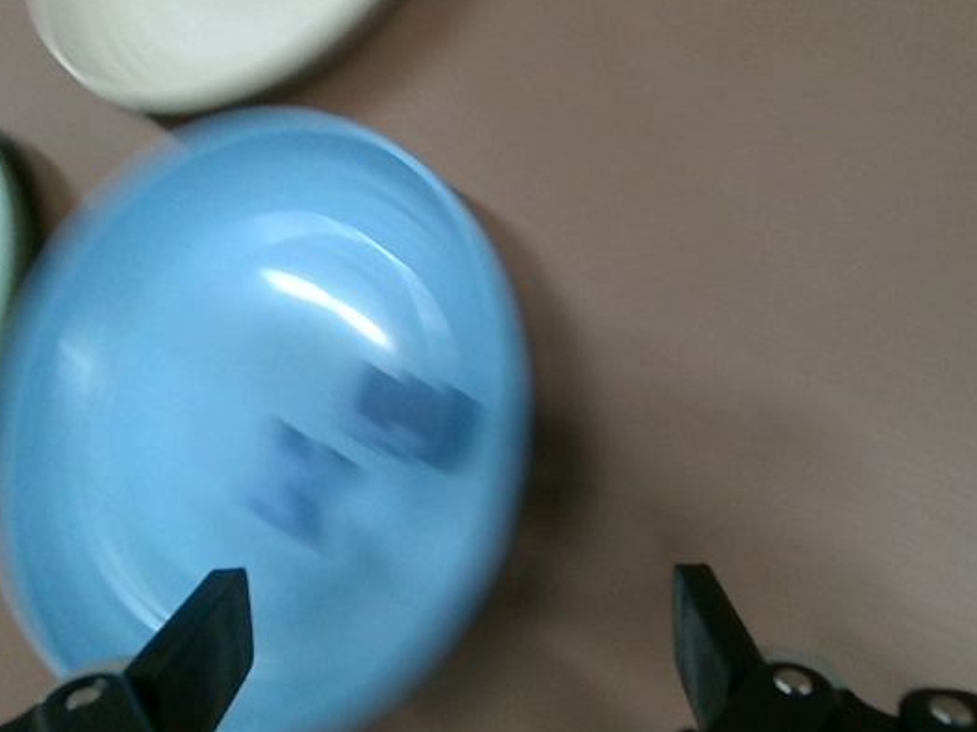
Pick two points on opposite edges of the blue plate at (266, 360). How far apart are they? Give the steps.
True size ≈ 17.0 cm
Opposite edges: (177, 605), (394, 144)
Size in pixels = sqrt((394 - 177)^2 + (605 - 144)^2) = 510 px
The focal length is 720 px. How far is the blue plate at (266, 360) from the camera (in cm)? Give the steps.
Distance from the camera = focal length * true size / size in pixels = 720 * 17.0 / 510 = 24.0 cm
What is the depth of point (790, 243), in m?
0.207
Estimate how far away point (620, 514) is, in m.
0.206
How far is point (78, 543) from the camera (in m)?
0.250
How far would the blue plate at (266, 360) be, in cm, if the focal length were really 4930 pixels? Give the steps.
Distance from the camera = focal length * true size / size in pixels = 4930 * 17.0 / 510 = 164.3 cm
